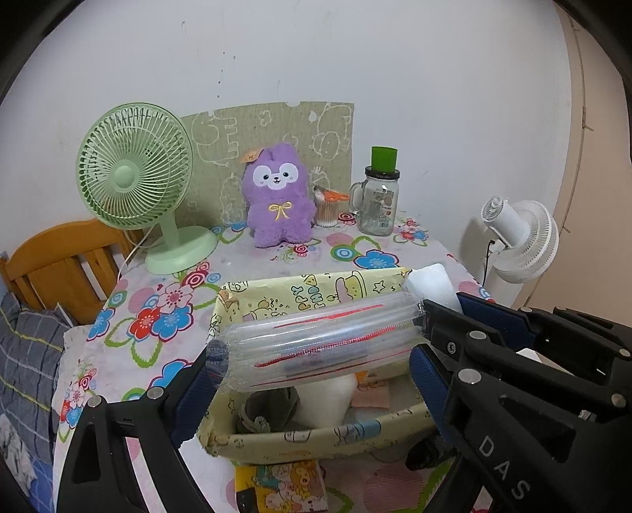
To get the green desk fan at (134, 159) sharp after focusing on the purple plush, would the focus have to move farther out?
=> no
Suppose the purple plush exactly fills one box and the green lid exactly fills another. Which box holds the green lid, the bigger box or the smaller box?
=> the smaller box
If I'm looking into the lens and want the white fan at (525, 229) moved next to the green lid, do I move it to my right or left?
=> right
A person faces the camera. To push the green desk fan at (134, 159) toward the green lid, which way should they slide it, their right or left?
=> left
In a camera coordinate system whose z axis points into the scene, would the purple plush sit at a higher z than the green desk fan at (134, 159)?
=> yes
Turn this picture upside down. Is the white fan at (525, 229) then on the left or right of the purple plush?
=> left
